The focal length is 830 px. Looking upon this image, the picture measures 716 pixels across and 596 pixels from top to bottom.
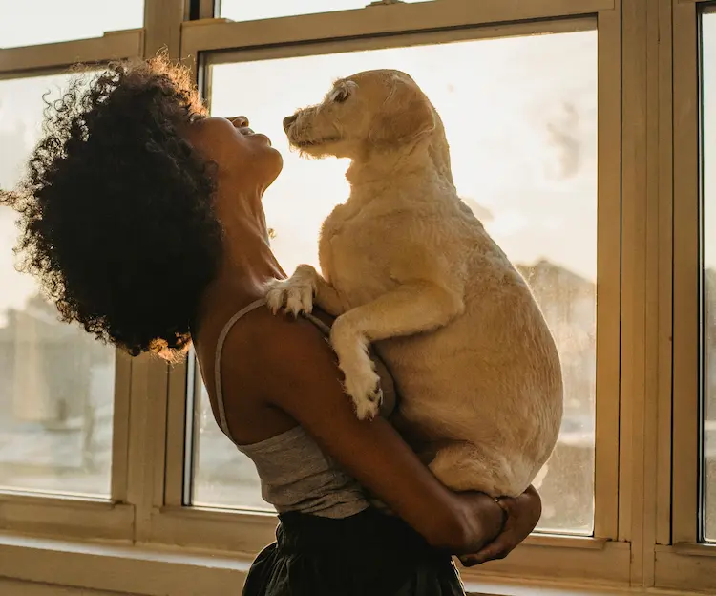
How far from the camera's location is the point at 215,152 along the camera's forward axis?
1361mm

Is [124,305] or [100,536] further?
[100,536]

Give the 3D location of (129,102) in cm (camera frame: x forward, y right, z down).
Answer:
(129, -36, -30)

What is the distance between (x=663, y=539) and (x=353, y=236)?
40.5 inches

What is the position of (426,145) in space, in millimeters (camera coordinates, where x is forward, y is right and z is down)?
(1279, 105, -235)

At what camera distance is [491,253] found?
1.24 meters

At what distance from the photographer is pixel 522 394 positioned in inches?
46.8

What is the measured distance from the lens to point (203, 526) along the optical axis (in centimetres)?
212

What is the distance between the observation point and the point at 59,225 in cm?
128

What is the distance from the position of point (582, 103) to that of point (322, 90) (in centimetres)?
65

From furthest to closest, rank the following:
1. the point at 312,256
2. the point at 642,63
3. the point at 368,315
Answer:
the point at 312,256
the point at 642,63
the point at 368,315

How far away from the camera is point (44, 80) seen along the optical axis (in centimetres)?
241

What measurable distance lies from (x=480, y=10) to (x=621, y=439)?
1.01 metres

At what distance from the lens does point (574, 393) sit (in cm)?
189

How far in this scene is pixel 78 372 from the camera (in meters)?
2.36

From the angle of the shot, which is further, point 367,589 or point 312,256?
point 312,256

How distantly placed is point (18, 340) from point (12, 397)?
0.56 feet

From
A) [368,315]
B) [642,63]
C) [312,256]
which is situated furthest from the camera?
[312,256]

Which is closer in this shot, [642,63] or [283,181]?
[642,63]

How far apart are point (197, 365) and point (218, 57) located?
2.68ft

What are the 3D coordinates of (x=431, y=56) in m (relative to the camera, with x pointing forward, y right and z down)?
(2.00, 0.18, -0.58)

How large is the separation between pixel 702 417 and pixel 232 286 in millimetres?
1078

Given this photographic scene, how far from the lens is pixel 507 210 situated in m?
1.95
